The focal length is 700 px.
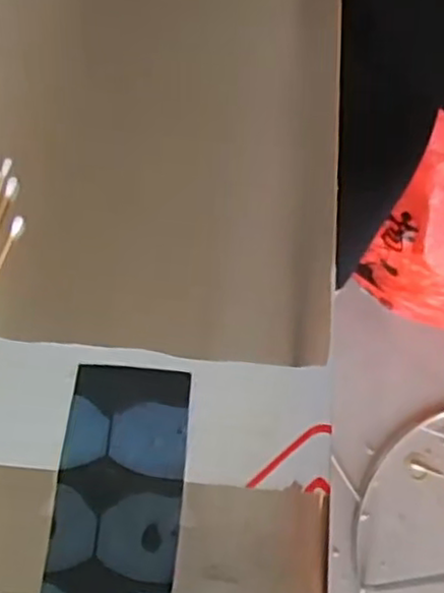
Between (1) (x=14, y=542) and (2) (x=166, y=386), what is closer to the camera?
(1) (x=14, y=542)

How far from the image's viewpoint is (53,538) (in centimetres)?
33.0

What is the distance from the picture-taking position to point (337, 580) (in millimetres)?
733

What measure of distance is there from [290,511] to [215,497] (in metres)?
0.037

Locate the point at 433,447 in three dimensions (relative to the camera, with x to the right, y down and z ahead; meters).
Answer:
(0.241, 0.173, 0.793)

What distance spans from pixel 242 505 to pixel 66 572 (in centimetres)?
8.9

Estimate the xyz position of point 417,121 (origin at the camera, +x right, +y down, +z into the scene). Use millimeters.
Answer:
(150, -134, 539)

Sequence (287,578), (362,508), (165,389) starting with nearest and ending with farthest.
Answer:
(287,578) < (165,389) < (362,508)

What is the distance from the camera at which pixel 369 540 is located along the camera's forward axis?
0.748 m

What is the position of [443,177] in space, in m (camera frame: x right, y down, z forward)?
(0.214, -0.114, 0.680)

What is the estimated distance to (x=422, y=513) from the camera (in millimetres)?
761

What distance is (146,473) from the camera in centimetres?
34.3

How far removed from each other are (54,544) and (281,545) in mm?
109

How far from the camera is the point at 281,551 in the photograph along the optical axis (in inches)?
12.97

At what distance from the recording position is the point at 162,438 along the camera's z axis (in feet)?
1.149

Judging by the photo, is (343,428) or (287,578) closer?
(287,578)

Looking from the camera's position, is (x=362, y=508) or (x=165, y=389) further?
(x=362, y=508)

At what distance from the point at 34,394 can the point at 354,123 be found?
33.4 cm

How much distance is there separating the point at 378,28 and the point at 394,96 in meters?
0.050

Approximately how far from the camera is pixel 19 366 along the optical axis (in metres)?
0.361

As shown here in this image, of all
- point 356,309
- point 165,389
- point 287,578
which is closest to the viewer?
point 287,578

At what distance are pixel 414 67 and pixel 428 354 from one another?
16.00 inches

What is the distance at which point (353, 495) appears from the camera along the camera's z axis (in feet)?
2.514
